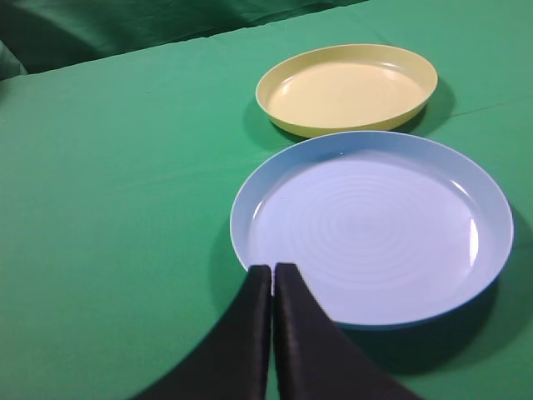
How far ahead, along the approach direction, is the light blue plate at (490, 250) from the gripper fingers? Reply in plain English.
To be level with the light blue plate at (490, 250), the gripper must still advance 5.4 in.

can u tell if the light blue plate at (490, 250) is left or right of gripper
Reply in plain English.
Aligning the TCP with the light blue plate at (490, 250) requires a shift to the right.

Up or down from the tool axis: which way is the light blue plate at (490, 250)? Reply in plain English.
For pointing at the light blue plate at (490, 250), the required vertical shift in the gripper's own frame is down.

